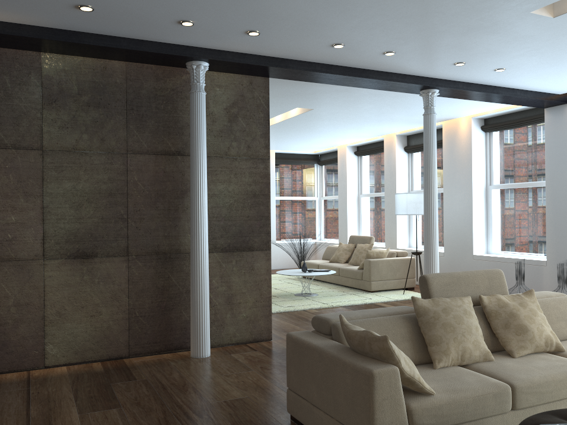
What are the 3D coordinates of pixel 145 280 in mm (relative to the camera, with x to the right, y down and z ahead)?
(-1367, 676, 5199)

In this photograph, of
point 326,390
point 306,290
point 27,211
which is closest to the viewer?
point 326,390

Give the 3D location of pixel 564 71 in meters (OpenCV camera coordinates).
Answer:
(3.22, -1.62, 6.06)

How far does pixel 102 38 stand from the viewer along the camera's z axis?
4.63 metres

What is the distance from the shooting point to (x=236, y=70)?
546cm

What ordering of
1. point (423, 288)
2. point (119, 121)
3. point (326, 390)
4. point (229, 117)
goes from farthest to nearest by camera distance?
point (229, 117) > point (119, 121) > point (423, 288) > point (326, 390)

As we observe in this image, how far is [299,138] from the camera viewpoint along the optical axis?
441 inches

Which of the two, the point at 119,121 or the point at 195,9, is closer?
the point at 195,9

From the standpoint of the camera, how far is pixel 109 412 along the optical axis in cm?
370

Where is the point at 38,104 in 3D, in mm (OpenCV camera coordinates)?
(-2237, -987, 4791)

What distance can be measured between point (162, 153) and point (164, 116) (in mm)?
373

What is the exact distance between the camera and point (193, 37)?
187 inches

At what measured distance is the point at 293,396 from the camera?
3.46 metres

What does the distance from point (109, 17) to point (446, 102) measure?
514 centimetres

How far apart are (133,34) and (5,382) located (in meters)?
3.18

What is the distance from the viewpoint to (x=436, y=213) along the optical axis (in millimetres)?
6437

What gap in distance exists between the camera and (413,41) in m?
4.94

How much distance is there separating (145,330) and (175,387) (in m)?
1.11

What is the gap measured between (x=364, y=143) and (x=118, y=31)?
26.9ft

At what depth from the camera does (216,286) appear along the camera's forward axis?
217 inches

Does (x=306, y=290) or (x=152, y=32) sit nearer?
(x=152, y=32)

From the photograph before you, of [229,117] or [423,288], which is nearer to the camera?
[423,288]

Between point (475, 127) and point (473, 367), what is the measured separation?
6405 mm
